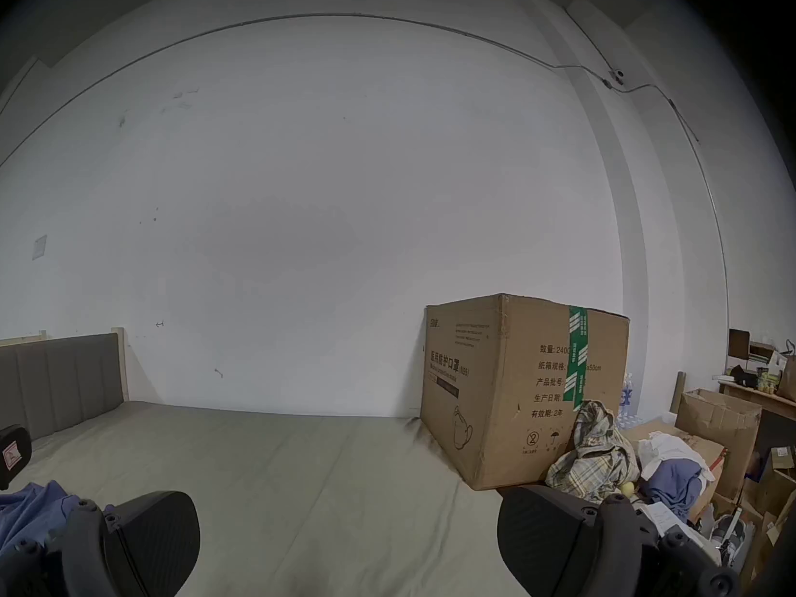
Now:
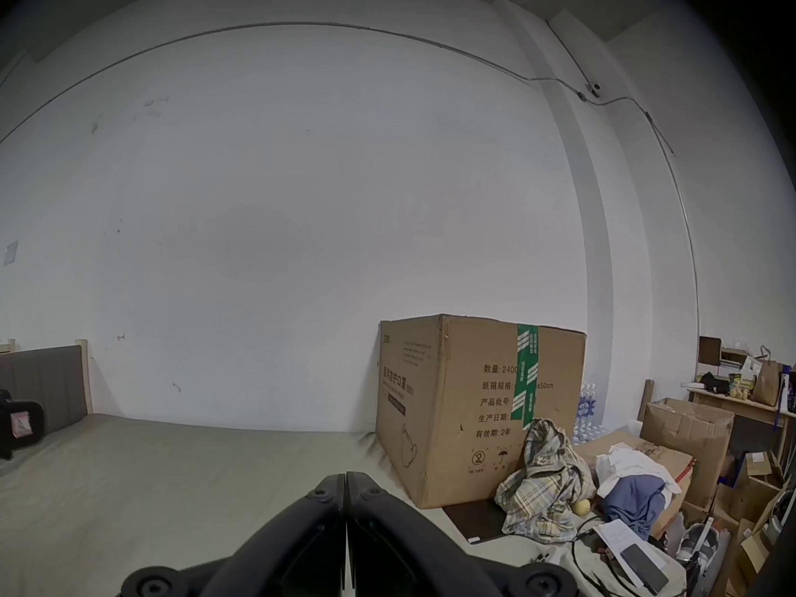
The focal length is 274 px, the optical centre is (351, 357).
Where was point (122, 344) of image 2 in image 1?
[160, 331]
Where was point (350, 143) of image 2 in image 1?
[387, 130]
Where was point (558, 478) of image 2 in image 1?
[609, 458]
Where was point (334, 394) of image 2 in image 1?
[380, 379]
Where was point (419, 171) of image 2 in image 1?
[457, 157]
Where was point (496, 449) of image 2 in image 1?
[549, 430]
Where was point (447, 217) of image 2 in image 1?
[487, 203]
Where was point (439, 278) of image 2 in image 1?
[482, 263]
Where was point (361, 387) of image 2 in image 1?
[406, 372]
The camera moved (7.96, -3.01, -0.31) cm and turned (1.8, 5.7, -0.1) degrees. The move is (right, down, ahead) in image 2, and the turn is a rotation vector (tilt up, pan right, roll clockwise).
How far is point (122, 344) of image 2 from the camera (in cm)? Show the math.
Same point in image 1: (160, 331)
Lens distortion: too large to triangulate
Depth by eye ≈ 103.9 cm
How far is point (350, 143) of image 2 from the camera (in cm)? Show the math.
Same point in image 1: (387, 130)
Lens distortion: too large to triangulate
Depth by eye ≈ 107.7 cm
